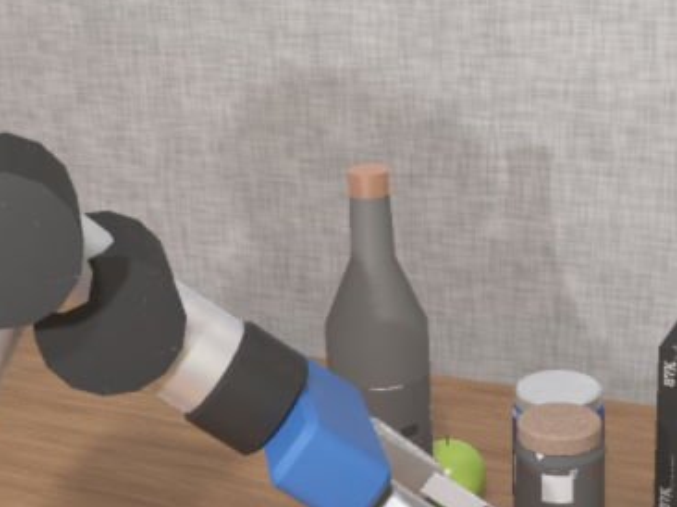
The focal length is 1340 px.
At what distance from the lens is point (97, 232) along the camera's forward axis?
0.698 m

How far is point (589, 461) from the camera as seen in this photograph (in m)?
0.868

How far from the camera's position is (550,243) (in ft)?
4.408

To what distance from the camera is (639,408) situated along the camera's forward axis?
4.065 feet

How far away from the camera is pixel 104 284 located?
0.690m

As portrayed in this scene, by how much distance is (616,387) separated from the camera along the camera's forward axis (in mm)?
1359

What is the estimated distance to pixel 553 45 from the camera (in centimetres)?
127.9
